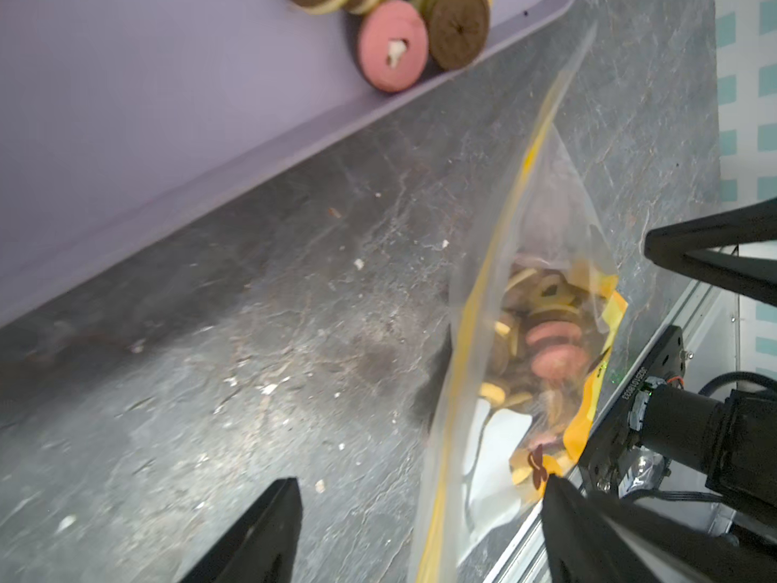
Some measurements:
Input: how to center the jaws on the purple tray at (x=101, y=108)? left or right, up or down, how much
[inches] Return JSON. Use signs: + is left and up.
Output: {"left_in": 3.8, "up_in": 3.4}
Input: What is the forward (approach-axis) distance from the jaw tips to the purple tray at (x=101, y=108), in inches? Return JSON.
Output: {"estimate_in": 2.3}
